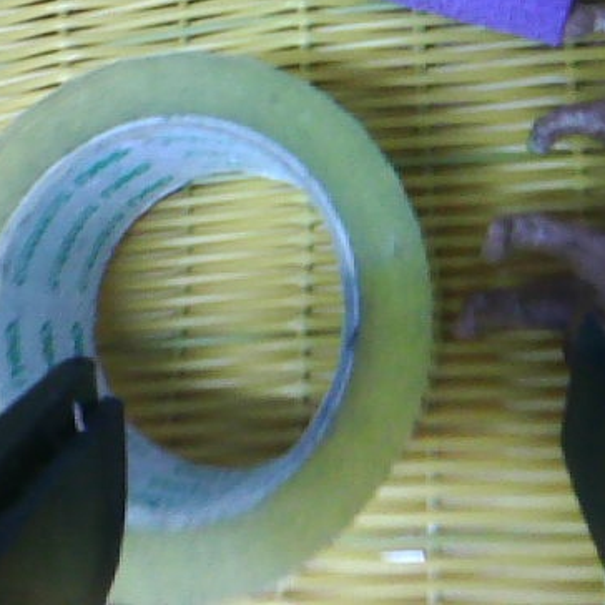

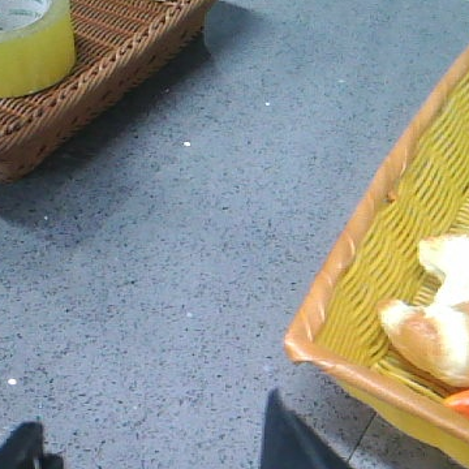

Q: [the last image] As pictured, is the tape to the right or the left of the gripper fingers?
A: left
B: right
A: A
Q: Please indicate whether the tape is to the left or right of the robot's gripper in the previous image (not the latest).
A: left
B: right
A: A
